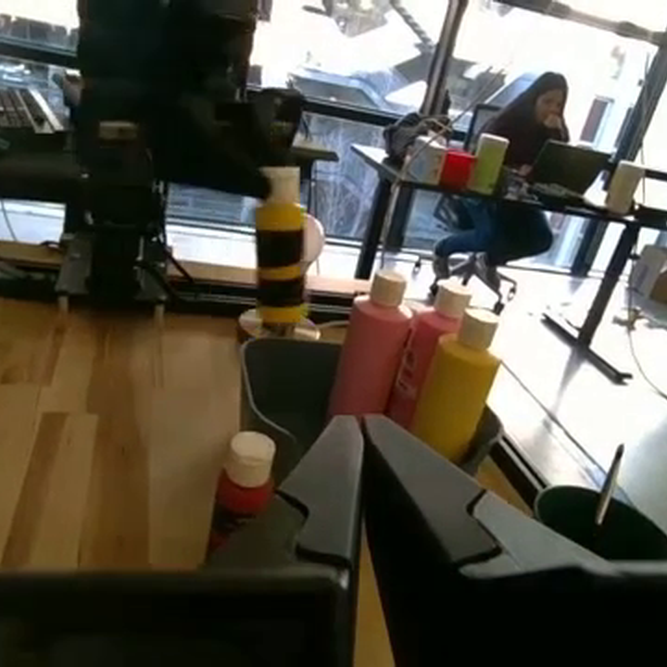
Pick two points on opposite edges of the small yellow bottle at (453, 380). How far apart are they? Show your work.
True size: about 4.7 cm
Edges: (428, 371), (487, 393)
Apparent size = sqrt((487 - 428)^2 + (393 - 371)^2) = 63 px
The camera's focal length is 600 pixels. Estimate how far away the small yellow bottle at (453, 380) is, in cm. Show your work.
Distance from the camera = focal length * true size / apparent size = 600 * 4.7 / 63 = 44.8 cm
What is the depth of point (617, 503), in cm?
36.4
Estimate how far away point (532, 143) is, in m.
2.86
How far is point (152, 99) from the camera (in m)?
0.37
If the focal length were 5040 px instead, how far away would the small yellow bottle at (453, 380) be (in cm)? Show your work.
Distance from the camera = focal length * true size / apparent size = 5040 * 4.7 / 63 = 376.0 cm
